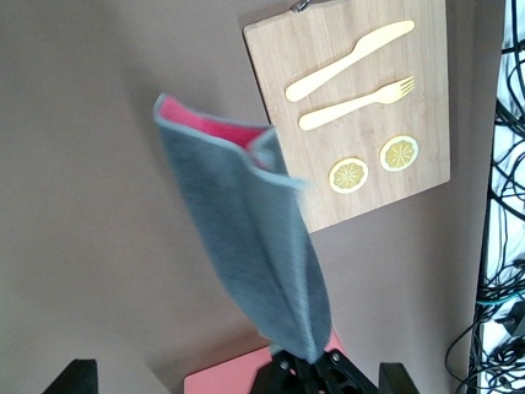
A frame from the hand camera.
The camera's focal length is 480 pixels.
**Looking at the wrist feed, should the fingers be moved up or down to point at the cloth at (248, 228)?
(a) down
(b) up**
(b)

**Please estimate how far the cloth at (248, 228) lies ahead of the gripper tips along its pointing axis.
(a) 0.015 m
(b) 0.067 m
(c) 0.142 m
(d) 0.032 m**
(c)

